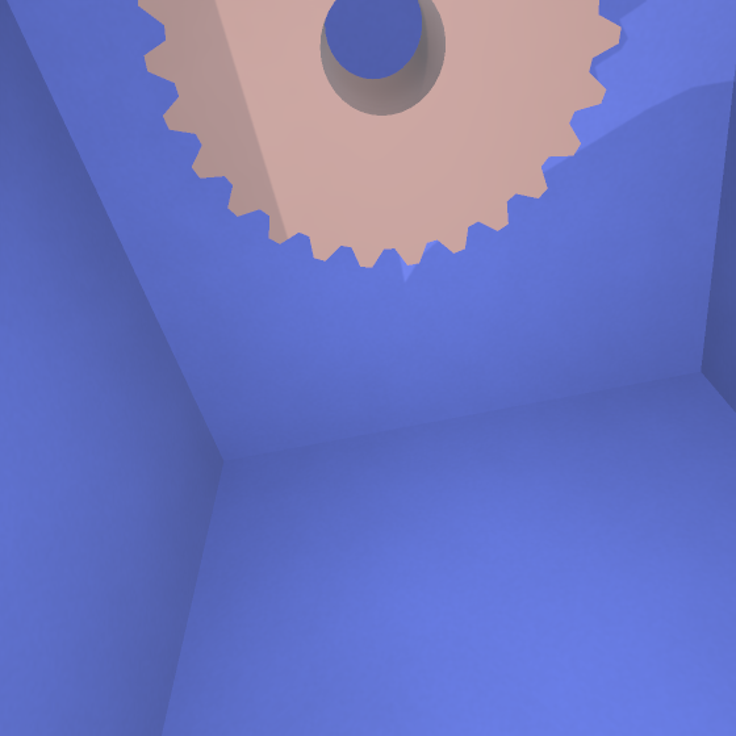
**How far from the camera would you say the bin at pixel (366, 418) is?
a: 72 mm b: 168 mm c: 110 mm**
c

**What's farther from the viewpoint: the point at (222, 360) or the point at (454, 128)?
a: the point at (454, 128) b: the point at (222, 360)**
b

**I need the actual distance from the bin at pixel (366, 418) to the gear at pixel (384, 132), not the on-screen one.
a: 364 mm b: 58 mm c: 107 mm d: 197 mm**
b

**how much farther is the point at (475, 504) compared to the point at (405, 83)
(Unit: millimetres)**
23 mm

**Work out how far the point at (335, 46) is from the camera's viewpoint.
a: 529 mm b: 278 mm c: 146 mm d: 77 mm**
d

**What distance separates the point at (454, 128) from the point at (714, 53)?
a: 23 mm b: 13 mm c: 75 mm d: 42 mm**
d

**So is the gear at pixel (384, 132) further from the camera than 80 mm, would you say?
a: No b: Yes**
a

